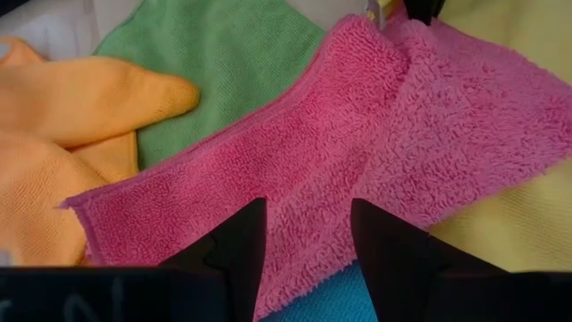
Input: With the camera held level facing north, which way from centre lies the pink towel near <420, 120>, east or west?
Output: east
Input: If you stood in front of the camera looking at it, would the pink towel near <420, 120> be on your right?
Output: no
